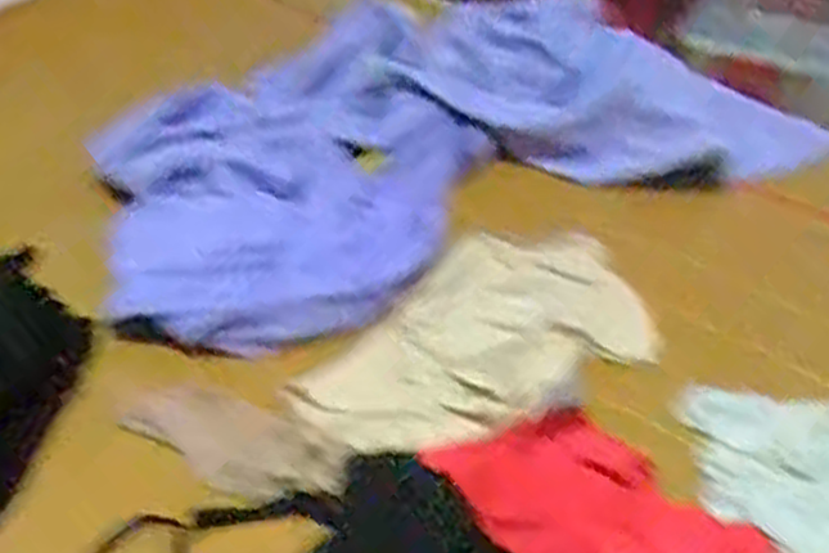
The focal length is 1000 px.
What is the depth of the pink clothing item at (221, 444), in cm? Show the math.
Opposite edges: (121, 413), (343, 480)
True size ≈ 16.5 cm
Size in the image = sqrt((343 - 121)^2 + (480 - 413)^2) = 232 px
Depth = focal length * true size / size in the image = 1000 * 16.5 / 232 = 71.1 cm
